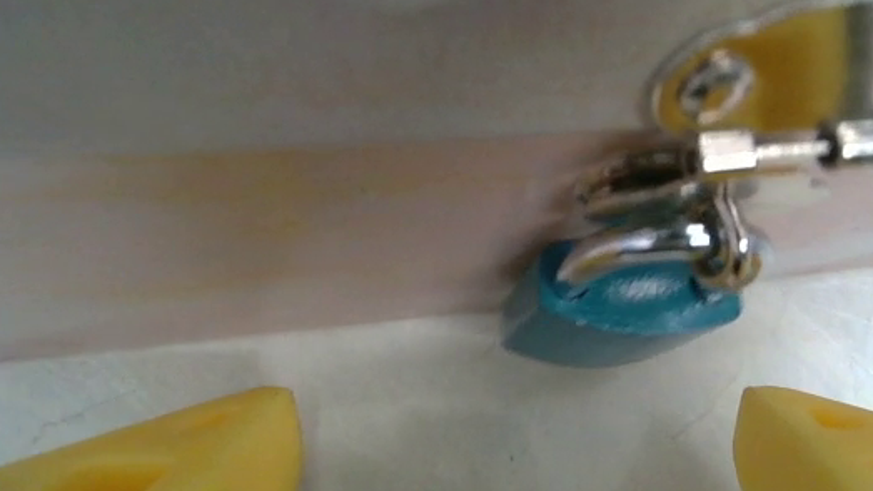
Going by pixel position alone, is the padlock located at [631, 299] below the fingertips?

no

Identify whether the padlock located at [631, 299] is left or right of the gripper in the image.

right

